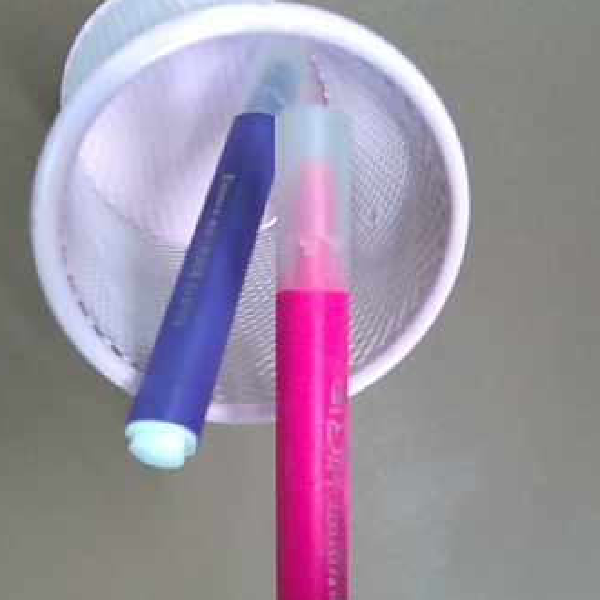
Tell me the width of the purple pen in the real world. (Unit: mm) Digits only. 14
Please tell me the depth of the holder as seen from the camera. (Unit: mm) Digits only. 175
